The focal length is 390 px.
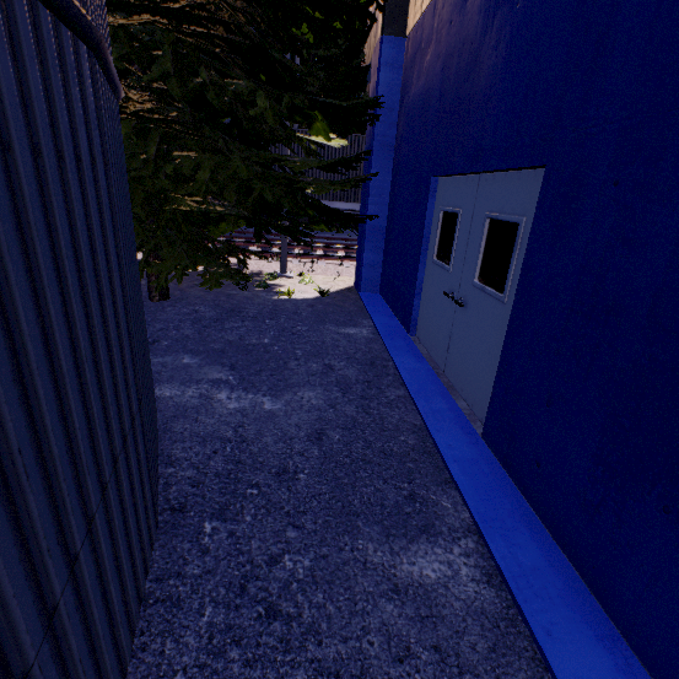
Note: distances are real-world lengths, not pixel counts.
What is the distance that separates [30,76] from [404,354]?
516 cm

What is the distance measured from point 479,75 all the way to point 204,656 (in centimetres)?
555

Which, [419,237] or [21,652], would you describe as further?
[419,237]

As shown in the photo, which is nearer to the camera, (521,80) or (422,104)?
(521,80)

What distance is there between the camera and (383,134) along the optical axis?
8344 mm

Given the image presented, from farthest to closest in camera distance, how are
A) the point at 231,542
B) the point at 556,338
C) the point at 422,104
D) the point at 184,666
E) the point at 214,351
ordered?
the point at 422,104 → the point at 214,351 → the point at 556,338 → the point at 231,542 → the point at 184,666

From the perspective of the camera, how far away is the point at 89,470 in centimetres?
153

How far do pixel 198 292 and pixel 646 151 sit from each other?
7.98m

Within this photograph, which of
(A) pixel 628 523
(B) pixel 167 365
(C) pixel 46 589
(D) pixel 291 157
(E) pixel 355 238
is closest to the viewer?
(C) pixel 46 589

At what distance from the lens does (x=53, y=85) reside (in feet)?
4.54

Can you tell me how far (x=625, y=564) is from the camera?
2.12m

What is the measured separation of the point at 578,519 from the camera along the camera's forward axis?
250 centimetres

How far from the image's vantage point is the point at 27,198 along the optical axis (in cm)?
117

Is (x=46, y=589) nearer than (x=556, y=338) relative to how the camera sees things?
Yes

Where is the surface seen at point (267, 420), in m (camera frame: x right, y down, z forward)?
(-0.75, 0.85, 4.05)

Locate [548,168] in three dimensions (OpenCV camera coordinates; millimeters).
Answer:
(1602, -1302, 3030)

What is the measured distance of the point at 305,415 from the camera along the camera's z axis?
4.18m

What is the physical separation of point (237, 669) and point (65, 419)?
1.55 meters

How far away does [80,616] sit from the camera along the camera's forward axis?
1384mm

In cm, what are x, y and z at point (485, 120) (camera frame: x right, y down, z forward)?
(153, -227, 416)

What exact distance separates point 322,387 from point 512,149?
3.16 metres

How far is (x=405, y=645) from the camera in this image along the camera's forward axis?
206 centimetres

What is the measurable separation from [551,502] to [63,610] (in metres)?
2.88
